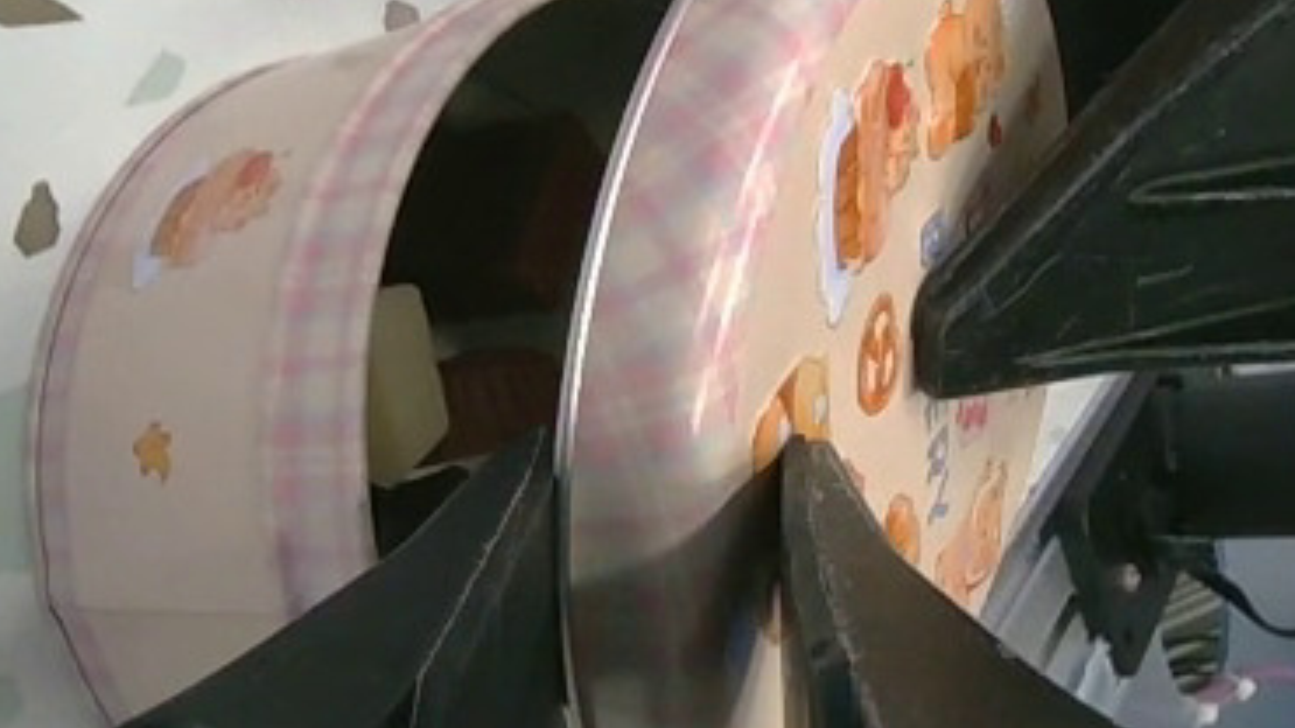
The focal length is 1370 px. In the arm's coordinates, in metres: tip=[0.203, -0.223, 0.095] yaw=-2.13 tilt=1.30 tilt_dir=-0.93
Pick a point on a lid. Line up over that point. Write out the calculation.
Lid: at (848, 89)
Spot straight below the gripper: (197, 502)
Error right in the picture ~ 0.001 m
Error up in the picture ~ 0.038 m
Picture right, in the arm's axes = (cos(yaw), sin(yaw)) = (cos(-2.13), sin(-2.13)) = (-0.531, -0.848)
Picture up, in the arm's axes = (-sin(yaw), cos(yaw)) = (0.848, -0.531)
Move = error right * picture right + error up * picture up = 0.001 * (-0.531, -0.848) + 0.038 * (0.848, -0.531) = (0.032, -0.021) m
New position = tip + move = (0.203, -0.223) + (0.032, -0.021) = (0.235, -0.244) m
Length of the move = sqrt(0.032**2 + (-0.021)**2) = 0.038 m
Lined up before the move (within 0.02 m)? 0.038 >= 0.02, so no
